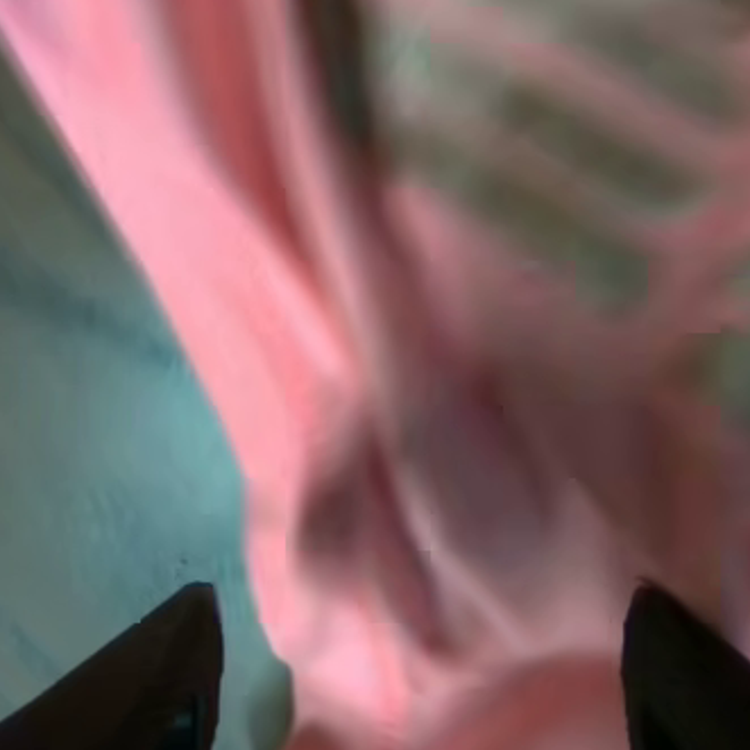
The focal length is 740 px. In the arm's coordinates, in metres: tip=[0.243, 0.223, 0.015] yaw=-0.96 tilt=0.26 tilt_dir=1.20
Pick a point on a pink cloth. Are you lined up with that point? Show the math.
Pink cloth: at (492, 465)
Going straight down, the gripper lands at: (443, 567)
Offset right in the picture ~ 0.007 m
Offset up in the picture ~ 0.017 m
Picture right, in the arm's axes = (cos(yaw), sin(yaw)) = (cos(-0.96), sin(-0.96)) = (0.574, -0.819)
Picture up, in the arm's axes = (-sin(yaw), cos(yaw)) = (0.819, 0.574)
Move = offset right * picture right + offset up * picture up = 0.007 * (0.574, -0.819) + 0.017 * (0.819, 0.574) = (0.018, 0.004) m
New position = tip + move = (0.243, 0.223) + (0.018, 0.004) = (0.261, 0.227) m
Distance to move = sqrt(0.018**2 + 0.004**2) = 0.018 m
Lined up (within 0.02 m)? 0.018 < 0.02, so yes
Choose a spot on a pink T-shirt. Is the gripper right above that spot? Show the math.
Pink T-shirt: at (644, 263)
Going straight down, the gripper lands at: (443, 567)
Offset right in the picture ~ 0.027 m
Offset up in the picture ~ 0.047 m
Picture right, in the arm's axes = (cos(yaw), sin(yaw)) = (cos(-0.96), sin(-0.96)) = (0.574, -0.819)
Picture up, in the arm's axes = (-sin(yaw), cos(yaw)) = (0.819, 0.574)
Move = offset right * picture right + offset up * picture up = 0.027 * (0.574, -0.819) + 0.047 * (0.819, 0.574) = (0.054, 0.005) m
New position = tip + move = (0.243, 0.223) + (0.054, 0.005) = (0.297, 0.228) m
Distance to move = sqrt(0.054**2 + 0.005**2) = 0.054 m
Lined up (within 0.02 m)? 0.054 >= 0.02, so no
